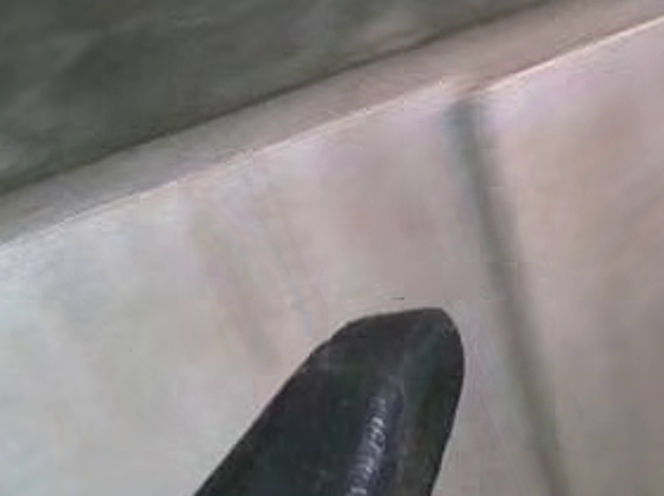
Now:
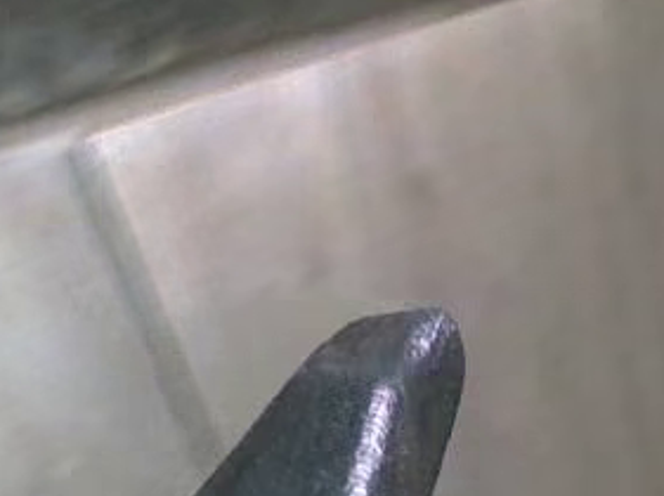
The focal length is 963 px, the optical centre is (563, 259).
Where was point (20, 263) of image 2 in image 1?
[373, 278]
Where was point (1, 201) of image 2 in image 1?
[357, 188]
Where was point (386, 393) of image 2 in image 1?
on the gripper
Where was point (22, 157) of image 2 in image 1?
[393, 118]
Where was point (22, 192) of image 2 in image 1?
[387, 173]
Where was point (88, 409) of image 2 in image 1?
hidden
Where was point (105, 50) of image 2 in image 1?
out of view
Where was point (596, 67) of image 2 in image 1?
out of view
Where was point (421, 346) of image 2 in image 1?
on the gripper
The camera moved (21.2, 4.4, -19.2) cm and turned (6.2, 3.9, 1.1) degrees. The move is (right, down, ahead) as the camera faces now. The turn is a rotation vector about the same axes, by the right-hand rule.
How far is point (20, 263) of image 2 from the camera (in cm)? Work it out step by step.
Match in image 1: (373, 278)
Lens distortion: small
With the camera's turn undone = (373, 278) rotated by (-6.2, -3.9, -1.1) degrees = (303, 388)
Shift in x = 303 - 20 = 283 px
Pixels from centre = 303 - 563 = -260 px
Depth = (focal length * move right - pixels from centre * move ahead) / shift = (963 * 21.2 - (-260) * (-19.2)) / 283 = (20415.6 - 4992) / 283 = 15423.6 / 283 = 54.5 cm
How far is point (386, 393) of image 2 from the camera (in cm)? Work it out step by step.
Match in image 1: it moves with the camera, so can't triangulate
Estimated depth: about 7.8 cm
